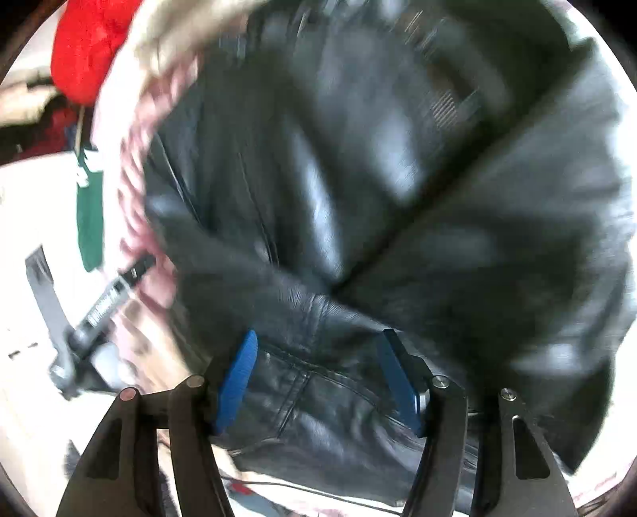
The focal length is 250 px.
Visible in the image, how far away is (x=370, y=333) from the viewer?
0.346ft

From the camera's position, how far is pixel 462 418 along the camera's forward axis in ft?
0.167

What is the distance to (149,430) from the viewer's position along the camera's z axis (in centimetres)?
5.1

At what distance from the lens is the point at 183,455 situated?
1.50 inches

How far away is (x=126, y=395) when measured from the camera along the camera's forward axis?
2.11 inches

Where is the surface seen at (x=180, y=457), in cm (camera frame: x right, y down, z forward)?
(-3.2, 4.4, 3.7)

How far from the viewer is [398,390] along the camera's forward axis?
0.075 metres

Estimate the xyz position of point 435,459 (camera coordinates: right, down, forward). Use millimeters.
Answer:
(28, 46, 40)

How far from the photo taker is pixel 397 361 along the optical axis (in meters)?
0.082

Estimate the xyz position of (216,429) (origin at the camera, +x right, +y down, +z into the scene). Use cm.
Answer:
(-3.0, 4.8, 5.7)

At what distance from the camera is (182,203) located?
0.130 metres

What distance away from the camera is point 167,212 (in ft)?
0.434
